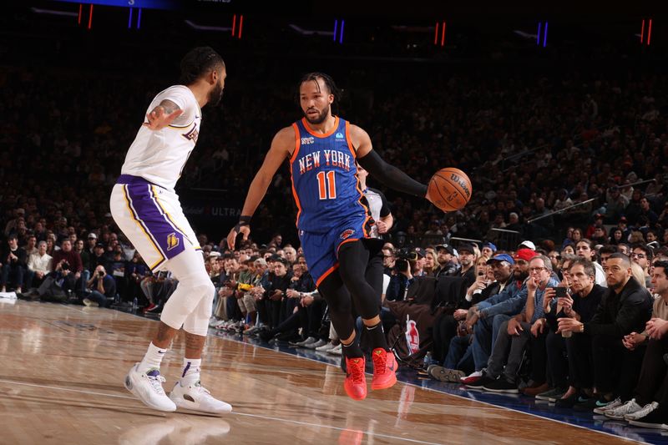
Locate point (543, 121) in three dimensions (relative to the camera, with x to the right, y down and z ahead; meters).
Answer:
(5.37, -2.59, 20.19)

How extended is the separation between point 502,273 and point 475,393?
163 cm

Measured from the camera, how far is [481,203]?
1752cm

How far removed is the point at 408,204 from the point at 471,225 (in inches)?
123

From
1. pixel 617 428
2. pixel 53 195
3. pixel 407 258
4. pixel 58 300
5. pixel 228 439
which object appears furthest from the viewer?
pixel 53 195

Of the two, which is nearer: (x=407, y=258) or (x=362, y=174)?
(x=362, y=174)

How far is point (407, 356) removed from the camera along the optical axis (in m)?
8.79

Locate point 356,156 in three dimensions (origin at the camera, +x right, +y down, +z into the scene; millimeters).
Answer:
(147, -438, 5223)

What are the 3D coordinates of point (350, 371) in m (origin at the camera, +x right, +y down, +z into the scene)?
(0.10, 0.94, 4.96)

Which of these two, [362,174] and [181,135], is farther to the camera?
[362,174]

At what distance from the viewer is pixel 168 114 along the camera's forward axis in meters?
4.25

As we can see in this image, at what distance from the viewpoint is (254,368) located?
718cm

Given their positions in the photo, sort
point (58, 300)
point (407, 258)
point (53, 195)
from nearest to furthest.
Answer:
point (407, 258) → point (58, 300) → point (53, 195)

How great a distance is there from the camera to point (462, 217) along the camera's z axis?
16.4 metres

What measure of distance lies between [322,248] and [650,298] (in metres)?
2.89

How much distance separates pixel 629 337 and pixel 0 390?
4.40 meters

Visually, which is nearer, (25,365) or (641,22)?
(25,365)

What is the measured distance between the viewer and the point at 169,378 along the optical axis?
18.6 ft

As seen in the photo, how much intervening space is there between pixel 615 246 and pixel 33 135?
65.9 feet

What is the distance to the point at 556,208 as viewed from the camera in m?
15.1

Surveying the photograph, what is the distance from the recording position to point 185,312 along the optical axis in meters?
4.43

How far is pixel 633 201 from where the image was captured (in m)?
13.5

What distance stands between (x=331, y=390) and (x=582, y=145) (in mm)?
13736
